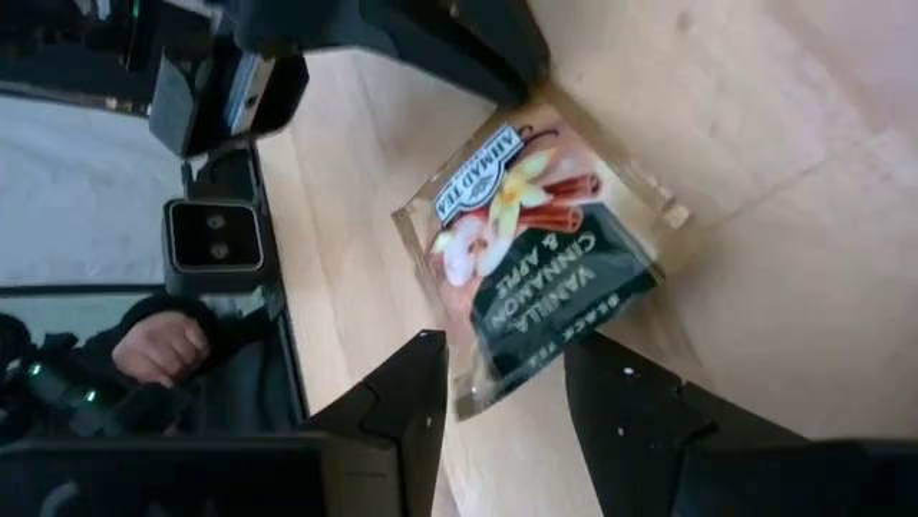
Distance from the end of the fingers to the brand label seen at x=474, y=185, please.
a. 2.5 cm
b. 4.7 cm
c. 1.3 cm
b. 4.7 cm

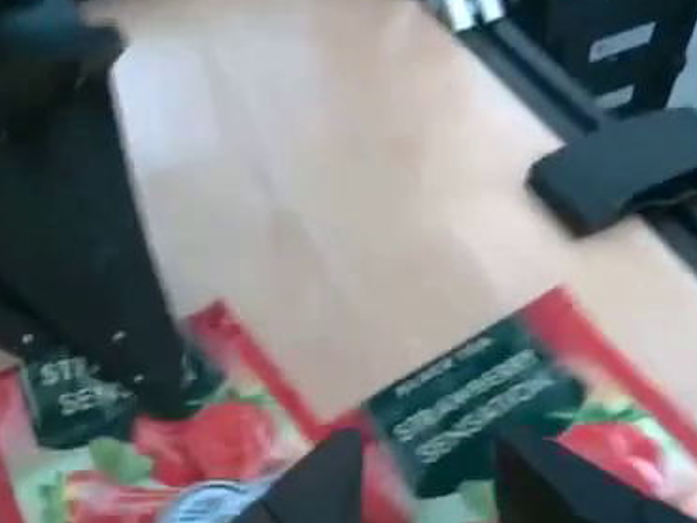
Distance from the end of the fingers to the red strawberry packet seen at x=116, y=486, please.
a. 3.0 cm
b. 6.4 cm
b. 6.4 cm

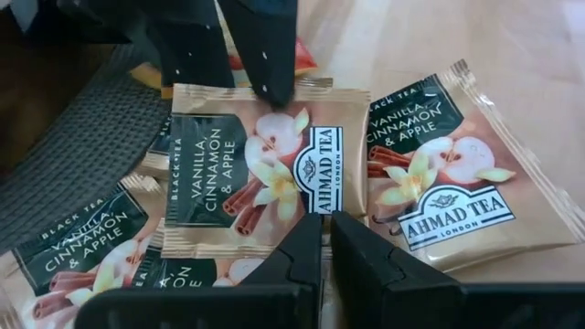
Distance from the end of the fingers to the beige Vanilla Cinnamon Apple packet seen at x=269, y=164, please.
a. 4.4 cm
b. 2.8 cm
b. 2.8 cm

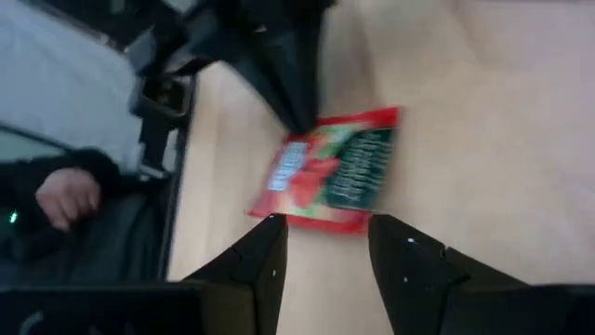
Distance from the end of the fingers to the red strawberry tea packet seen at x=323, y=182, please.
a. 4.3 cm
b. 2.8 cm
a. 4.3 cm

